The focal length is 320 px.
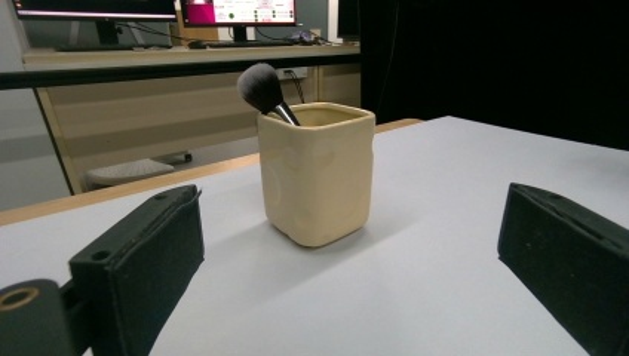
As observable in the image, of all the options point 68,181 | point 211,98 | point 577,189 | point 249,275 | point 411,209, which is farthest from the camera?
point 211,98

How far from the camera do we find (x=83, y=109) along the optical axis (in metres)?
1.18

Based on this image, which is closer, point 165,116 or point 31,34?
point 165,116

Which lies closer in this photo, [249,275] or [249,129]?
[249,275]

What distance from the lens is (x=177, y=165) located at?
6.693 feet

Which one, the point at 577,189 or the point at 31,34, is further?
the point at 31,34

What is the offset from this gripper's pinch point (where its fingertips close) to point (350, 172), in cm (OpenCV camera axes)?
(2.0, -1.2, 15.5)

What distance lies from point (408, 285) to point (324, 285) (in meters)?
0.06

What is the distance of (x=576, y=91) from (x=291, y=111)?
119.2 cm

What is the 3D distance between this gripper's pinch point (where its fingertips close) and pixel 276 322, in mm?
135

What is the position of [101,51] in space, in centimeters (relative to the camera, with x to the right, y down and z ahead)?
(-86.6, -51.5, 129.4)

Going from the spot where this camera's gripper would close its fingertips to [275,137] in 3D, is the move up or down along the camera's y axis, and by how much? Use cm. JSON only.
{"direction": "up", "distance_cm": 4.0}

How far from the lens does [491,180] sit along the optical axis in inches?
16.21

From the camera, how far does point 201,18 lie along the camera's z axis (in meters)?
1.61

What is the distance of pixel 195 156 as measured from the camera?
2.23m

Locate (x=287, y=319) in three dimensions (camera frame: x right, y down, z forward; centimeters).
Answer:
(-1.9, 9.4, 21.3)

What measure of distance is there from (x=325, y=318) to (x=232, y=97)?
1.42 metres

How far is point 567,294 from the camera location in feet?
0.24

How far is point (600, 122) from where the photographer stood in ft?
3.32

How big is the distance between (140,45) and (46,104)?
1.620 ft

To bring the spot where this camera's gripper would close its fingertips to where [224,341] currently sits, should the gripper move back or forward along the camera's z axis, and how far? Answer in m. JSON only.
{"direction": "forward", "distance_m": 0.084}

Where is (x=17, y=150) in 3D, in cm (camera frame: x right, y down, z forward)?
(-100.5, -9.3, 107.7)

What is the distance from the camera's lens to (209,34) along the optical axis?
1818mm

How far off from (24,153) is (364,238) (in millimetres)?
1316

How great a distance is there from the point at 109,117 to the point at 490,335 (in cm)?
141.3

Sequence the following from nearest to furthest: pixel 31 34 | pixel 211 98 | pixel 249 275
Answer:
pixel 249 275 → pixel 211 98 → pixel 31 34

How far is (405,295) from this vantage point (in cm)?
23.1
